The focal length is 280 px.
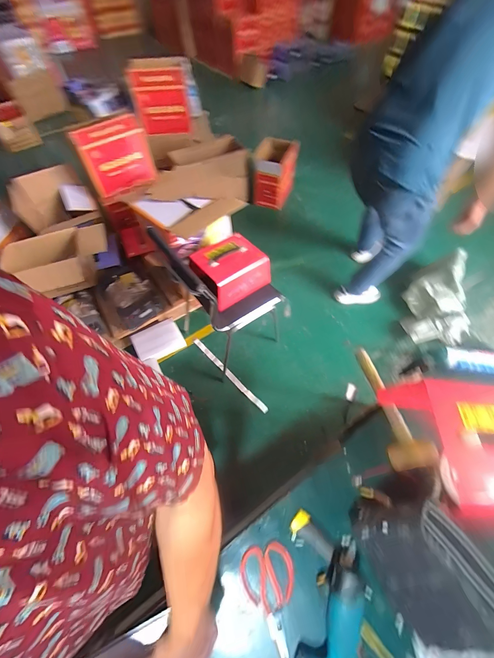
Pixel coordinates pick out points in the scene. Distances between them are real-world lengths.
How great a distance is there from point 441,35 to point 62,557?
1492 mm

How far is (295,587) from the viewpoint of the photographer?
534mm

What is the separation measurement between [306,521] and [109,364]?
1.925 feet

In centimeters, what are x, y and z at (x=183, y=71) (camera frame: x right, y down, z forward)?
(-38.6, -155.9, 168.7)

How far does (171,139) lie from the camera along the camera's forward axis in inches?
85.43

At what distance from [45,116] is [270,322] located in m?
2.042

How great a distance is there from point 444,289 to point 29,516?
6.417 ft

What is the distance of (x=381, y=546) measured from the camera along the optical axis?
0.498 m

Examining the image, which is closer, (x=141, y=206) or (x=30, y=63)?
(x=141, y=206)

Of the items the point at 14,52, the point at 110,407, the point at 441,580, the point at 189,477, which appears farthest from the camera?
the point at 14,52

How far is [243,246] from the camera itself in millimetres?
1236

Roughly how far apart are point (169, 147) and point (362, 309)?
191.7 cm

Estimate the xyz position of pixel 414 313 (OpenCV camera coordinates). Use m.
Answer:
(1.076, -0.103, 1.809)

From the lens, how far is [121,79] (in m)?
1.905

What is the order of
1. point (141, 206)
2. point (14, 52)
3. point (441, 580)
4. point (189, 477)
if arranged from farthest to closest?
1. point (14, 52)
2. point (141, 206)
3. point (441, 580)
4. point (189, 477)

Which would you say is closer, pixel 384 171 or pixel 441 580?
pixel 441 580

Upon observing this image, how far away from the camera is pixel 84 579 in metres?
0.187

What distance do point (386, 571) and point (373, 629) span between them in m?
0.109

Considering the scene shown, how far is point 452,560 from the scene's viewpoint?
444 mm

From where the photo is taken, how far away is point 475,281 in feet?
6.092

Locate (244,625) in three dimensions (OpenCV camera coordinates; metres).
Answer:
(-0.005, 0.537, 0.504)

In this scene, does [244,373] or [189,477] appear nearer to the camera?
[189,477]

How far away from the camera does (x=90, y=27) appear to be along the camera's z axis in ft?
6.071
